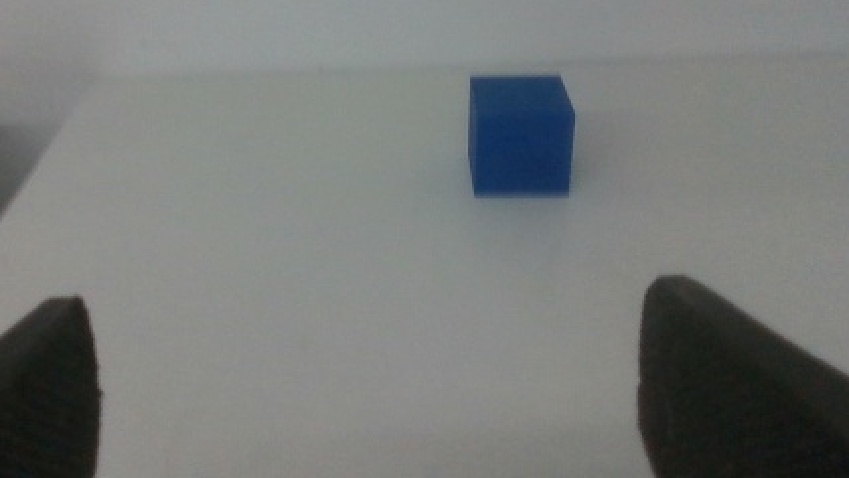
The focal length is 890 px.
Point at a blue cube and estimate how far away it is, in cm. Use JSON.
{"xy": [520, 103], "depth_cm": 47.2}
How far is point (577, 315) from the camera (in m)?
0.393
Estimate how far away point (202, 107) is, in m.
0.614
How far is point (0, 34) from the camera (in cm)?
64.8
